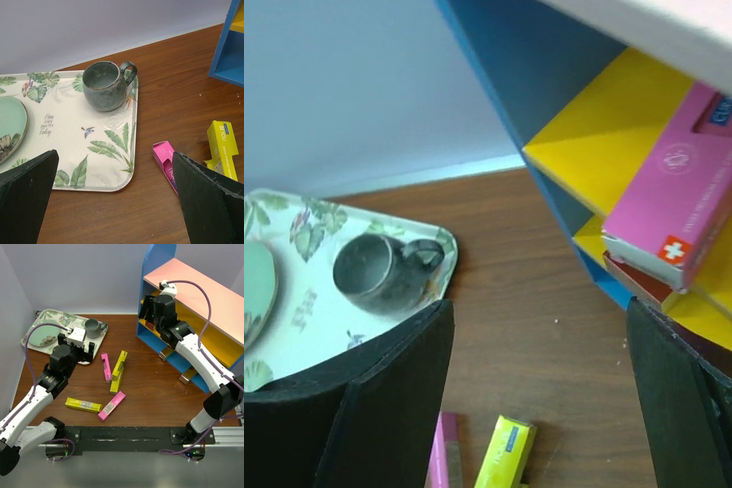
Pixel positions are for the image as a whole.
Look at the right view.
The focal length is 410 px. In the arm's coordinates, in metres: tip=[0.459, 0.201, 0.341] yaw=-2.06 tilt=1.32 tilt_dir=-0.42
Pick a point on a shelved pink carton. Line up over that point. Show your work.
Shelved pink carton: at (691, 189)
Where the gripper would land: (628, 398)
Gap right in the image ≈ 0.061 m
Gap up in the image ≈ 0.048 m
Image right, in the arm's axes = (cos(yaw), sin(yaw)) = (cos(-2.06), sin(-2.06)) = (-0.470, -0.883)
Image up, in the arm's axes = (-sin(yaw), cos(yaw)) = (0.883, -0.470)
Move = gap right × image right + gap up × image up = 0.061 × (-0.470, -0.883) + 0.048 × (0.883, -0.470) = (0.014, -0.076) m
New position = tip + move = (0.459, 0.201) + (0.014, -0.076) = (0.473, 0.125) m
Distance to move = √(0.014² + (-0.076)²) = 0.077 m
Already lined up (within 0.02 m)? 0.077 ≥ 0.02, so no
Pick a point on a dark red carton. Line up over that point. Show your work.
Dark red carton: at (639, 285)
Where the gripper would land: (628, 398)
Gap right in the image ≈ 0.030 m
Gap up in the image ≈ 0.057 m
Image right, in the arm's axes = (cos(yaw), sin(yaw)) = (cos(-2.06), sin(-2.06)) = (-0.470, -0.883)
Image up, in the arm's axes = (-sin(yaw), cos(yaw)) = (0.883, -0.470)
Move = gap right × image right + gap up × image up = 0.030 × (-0.470, -0.883) + 0.057 × (0.883, -0.470) = (0.036, -0.053) m
New position = tip + move = (0.459, 0.201) + (0.036, -0.053) = (0.495, 0.148) m
Distance to move = √(0.036² + (-0.053)²) = 0.064 m
Already lined up (within 0.02 m)? 0.064 ≥ 0.02, so no
